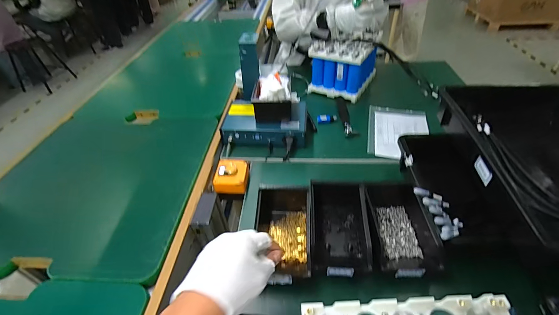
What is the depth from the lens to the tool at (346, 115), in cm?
86.5
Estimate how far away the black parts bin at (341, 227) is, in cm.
53.7
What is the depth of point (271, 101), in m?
0.74
